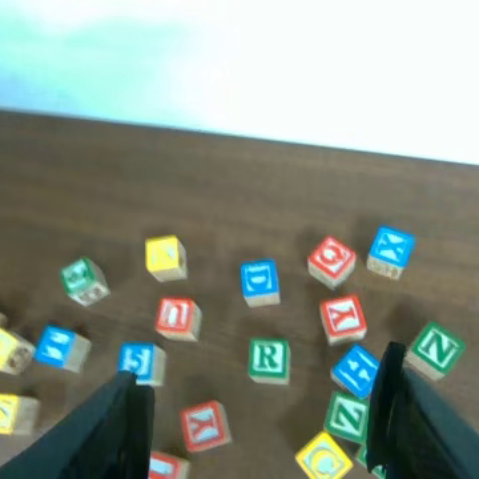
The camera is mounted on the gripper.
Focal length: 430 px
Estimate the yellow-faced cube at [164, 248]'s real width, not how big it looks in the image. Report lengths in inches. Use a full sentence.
The width of the yellow-faced cube at [164, 248] is 1.5in.
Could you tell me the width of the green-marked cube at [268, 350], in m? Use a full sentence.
The span of the green-marked cube at [268, 350] from edge to edge is 0.032m.
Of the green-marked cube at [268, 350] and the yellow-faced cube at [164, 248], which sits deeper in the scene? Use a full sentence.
From the camera's viewpoint, the farther of the green-marked cube at [268, 350] and the yellow-faced cube at [164, 248] is the yellow-faced cube.
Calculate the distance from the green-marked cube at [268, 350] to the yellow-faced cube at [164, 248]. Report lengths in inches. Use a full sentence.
The 3D distance between the green-marked cube at [268, 350] and the yellow-faced cube at [164, 248] comes to 5.4in.
